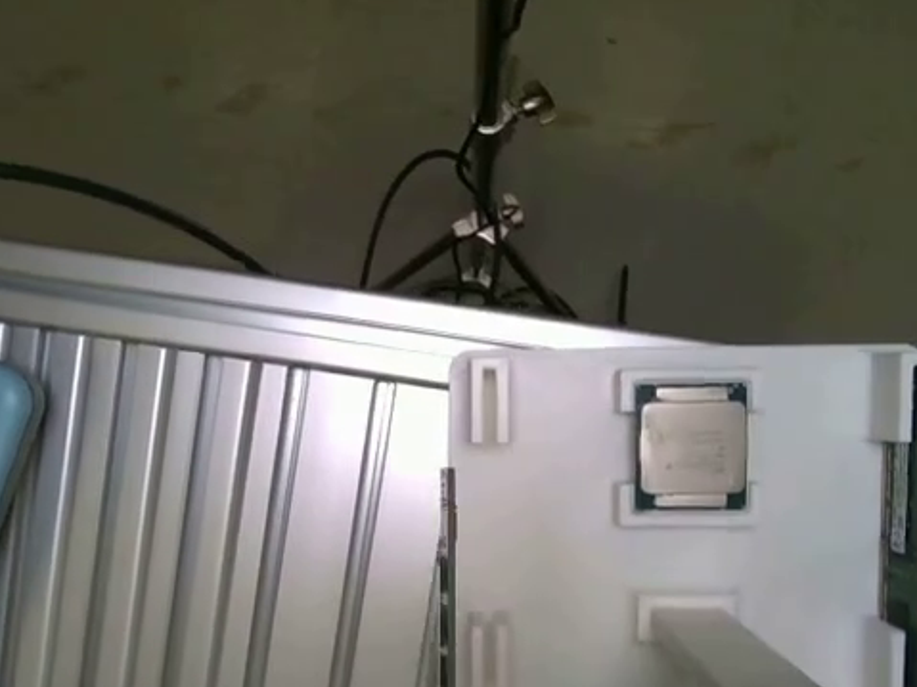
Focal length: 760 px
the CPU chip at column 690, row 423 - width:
4.3 cm
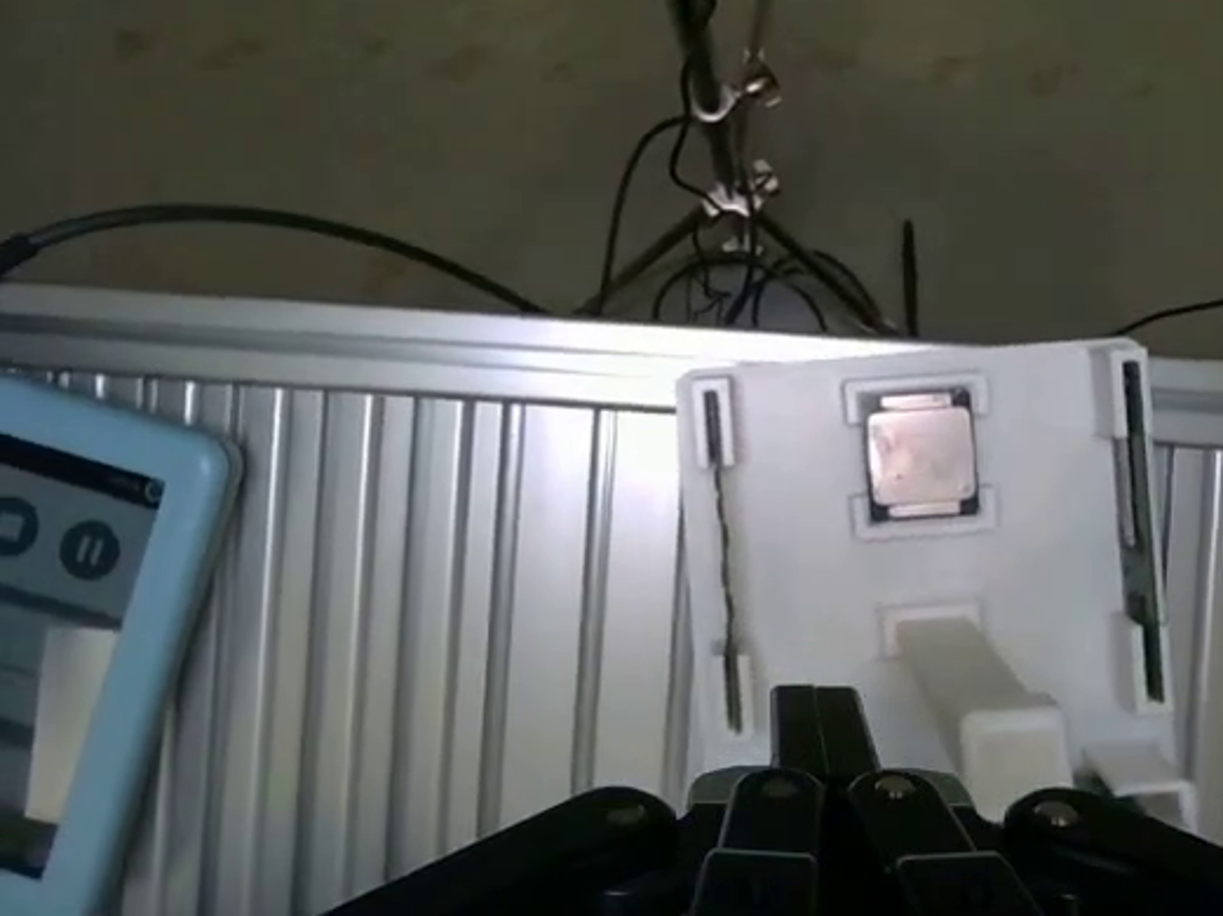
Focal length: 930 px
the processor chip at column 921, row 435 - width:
4.3 cm
